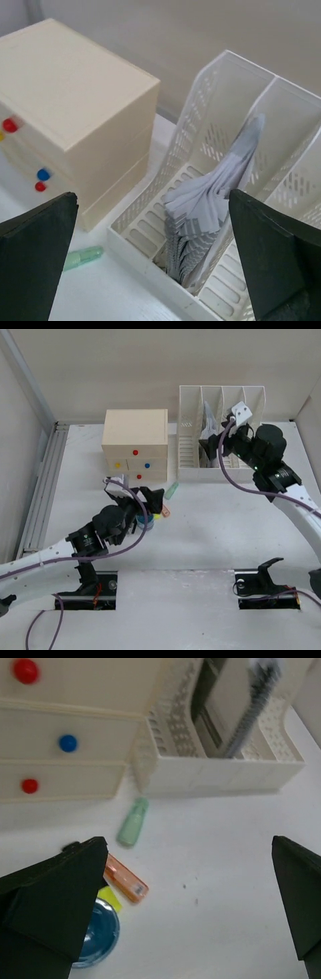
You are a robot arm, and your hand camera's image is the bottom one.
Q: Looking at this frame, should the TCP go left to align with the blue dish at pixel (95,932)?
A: Yes
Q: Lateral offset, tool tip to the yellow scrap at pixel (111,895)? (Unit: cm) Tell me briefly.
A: For the yellow scrap at pixel (111,895): 10.0 centimetres left.
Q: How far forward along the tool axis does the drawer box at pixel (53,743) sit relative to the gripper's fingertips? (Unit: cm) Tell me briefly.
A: About 16.3 centimetres along the axis.
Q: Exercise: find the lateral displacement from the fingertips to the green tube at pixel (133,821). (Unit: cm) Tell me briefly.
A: It comes to 8.9 centimetres left.
